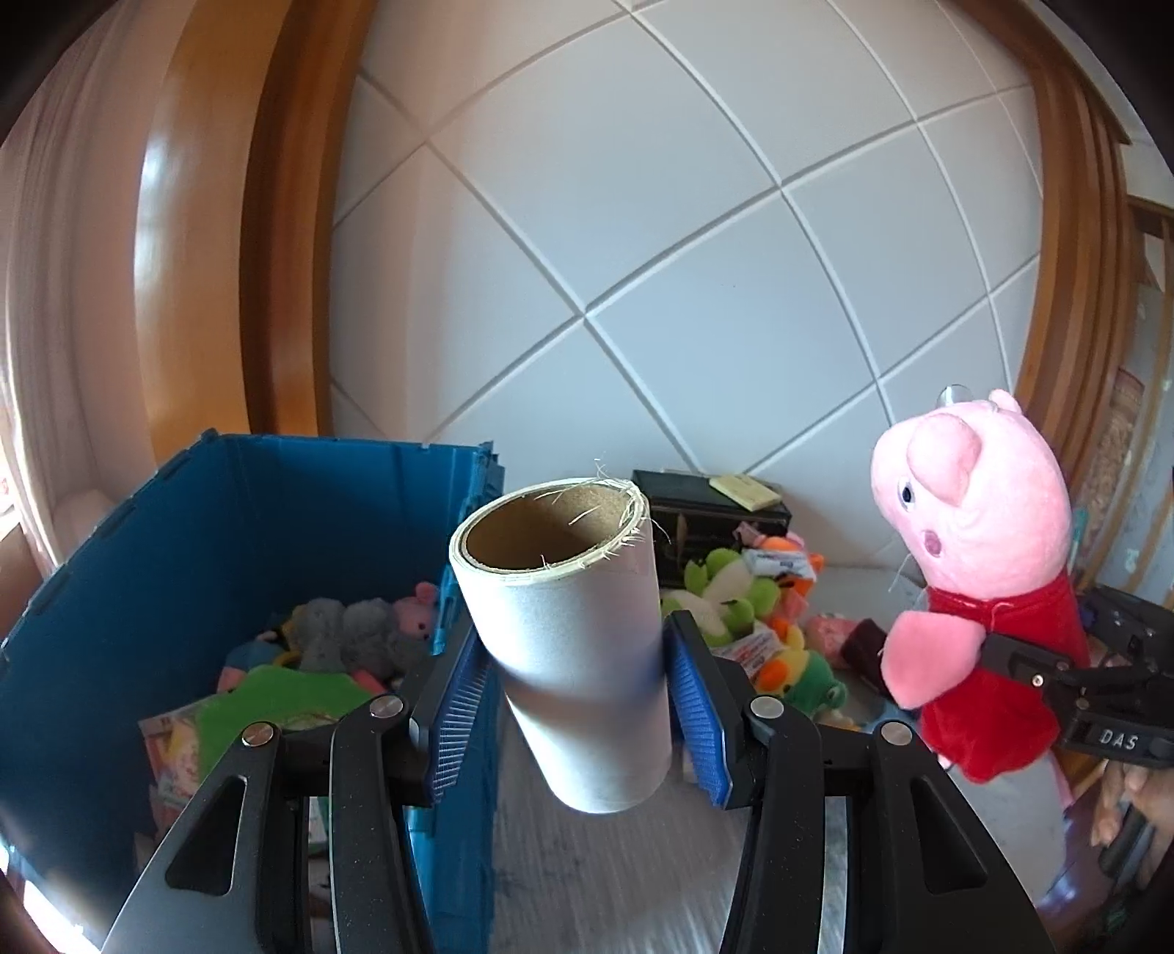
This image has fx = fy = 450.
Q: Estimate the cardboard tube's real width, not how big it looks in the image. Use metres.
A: 0.040 m
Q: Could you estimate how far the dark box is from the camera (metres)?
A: 0.743 m
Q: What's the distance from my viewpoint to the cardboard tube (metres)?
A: 0.089 m
